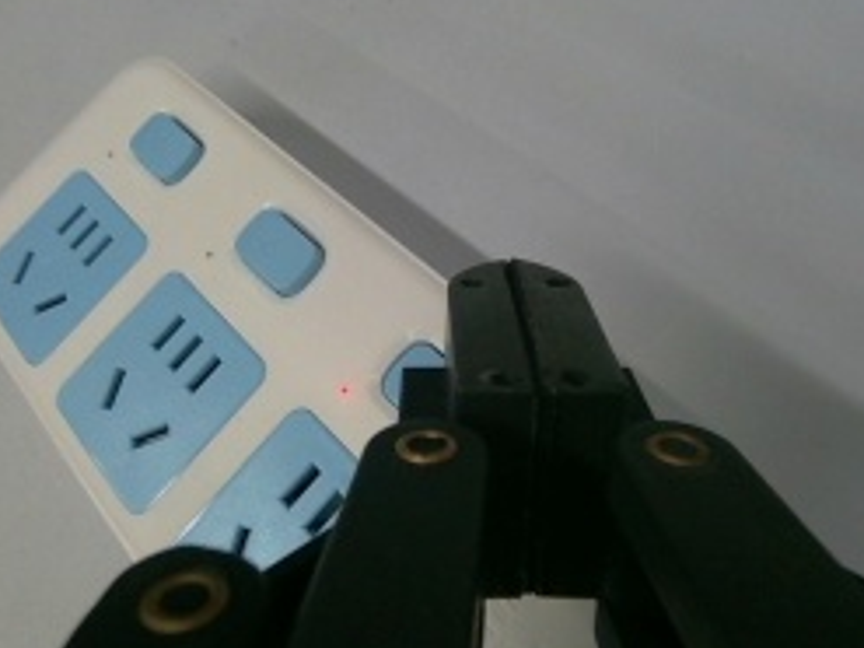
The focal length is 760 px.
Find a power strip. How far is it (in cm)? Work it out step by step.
Pixel: (204, 313)
Opposite edges: (74, 470), (310, 175)
Size in the image = sqrt((310 - 74)**2 + (470 - 175)**2) = 378 px
Actual size ~ 6.9 cm
Distance from the camera = focal length * actual size / size in the image = 760 * 6.9 / 378 = 13.9 cm
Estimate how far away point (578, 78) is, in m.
0.170
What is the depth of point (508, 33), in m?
0.182
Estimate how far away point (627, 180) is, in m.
0.156
